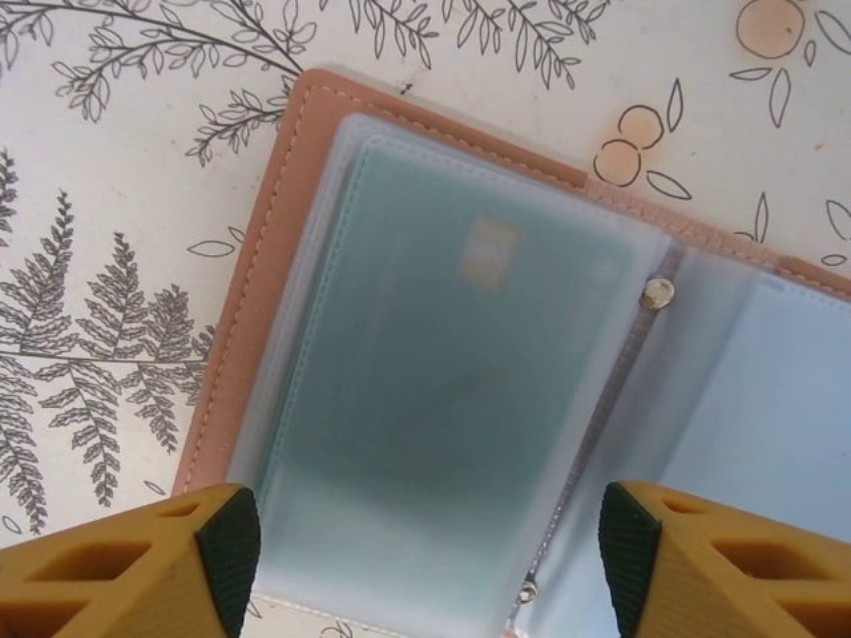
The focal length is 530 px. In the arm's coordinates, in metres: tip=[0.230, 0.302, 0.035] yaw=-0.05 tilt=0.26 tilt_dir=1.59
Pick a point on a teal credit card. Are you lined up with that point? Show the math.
Teal credit card: pixel (439, 400)
Where the gripper would land: (431, 471)
Gap right in the picture ≈ 0.001 m
Gap up in the picture ≈ 0.016 m
Picture right, in the arm's axes = (cos(yaw), sin(yaw)) = (cos(-0.05), sin(-0.05)) = (0.999, -0.050)
Picture up, in the arm's axes = (-sin(yaw), cos(yaw)) = (0.050, 0.999)
Move = gap right · picture right + gap up · picture up = 0.001 · (0.999, -0.050) + 0.016 · (0.050, 0.999) = (0.002, 0.016) m
Target = tip + move = (0.230, 0.302) + (0.002, 0.016) = (0.232, 0.318) m
Length of the move = √(0.002² + 0.016²) = 0.016 m
Lined up (within 0.02 m)? 0.016 < 0.02, so yes
